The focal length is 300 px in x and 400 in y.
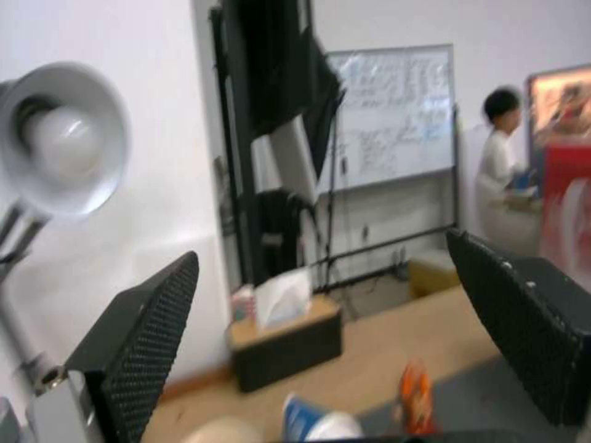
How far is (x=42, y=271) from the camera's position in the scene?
0.51 m

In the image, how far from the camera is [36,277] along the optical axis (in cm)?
50.8

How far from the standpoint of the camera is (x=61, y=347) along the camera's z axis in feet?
1.72

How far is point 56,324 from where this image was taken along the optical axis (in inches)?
20.41

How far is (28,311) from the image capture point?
1.679ft
